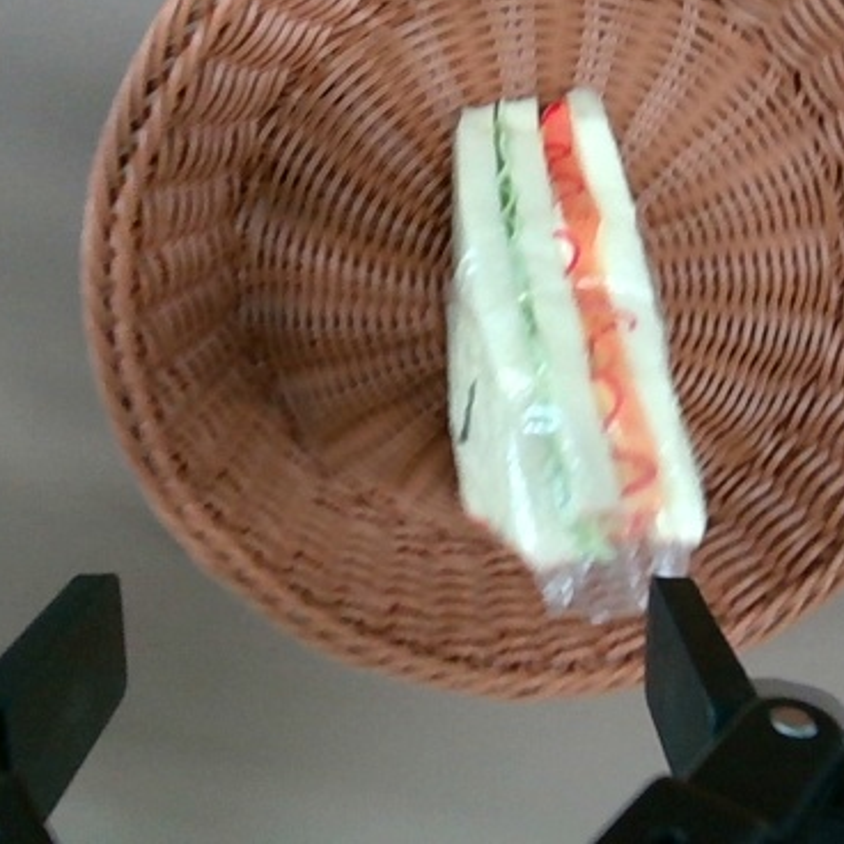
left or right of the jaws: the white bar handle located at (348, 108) I can't tell, because I don't see any white bar handle.
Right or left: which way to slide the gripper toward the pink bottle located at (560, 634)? I don't see any pink bottle in this image.
